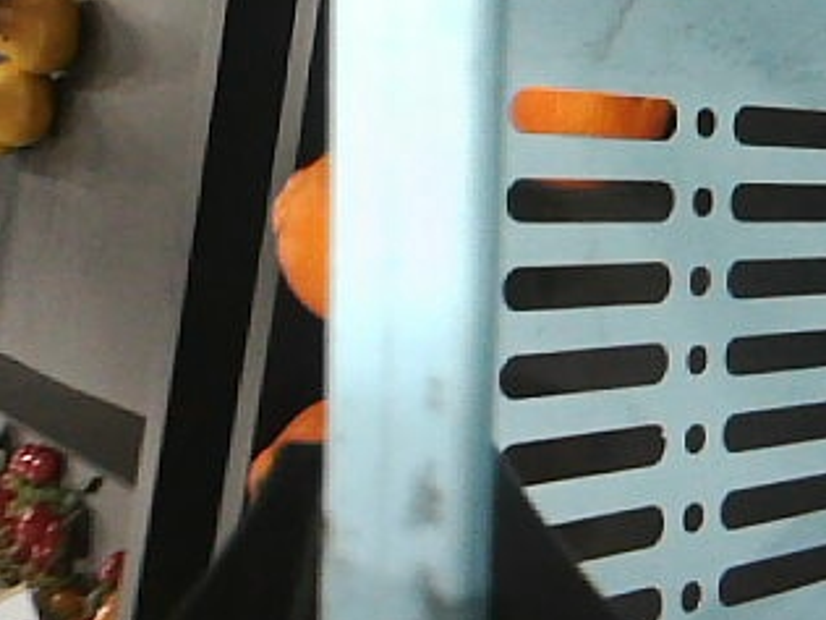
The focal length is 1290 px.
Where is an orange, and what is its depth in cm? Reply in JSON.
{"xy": [301, 205], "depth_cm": 61.9}
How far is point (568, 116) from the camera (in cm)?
26.6
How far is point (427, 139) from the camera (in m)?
0.085
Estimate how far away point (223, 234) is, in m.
0.759
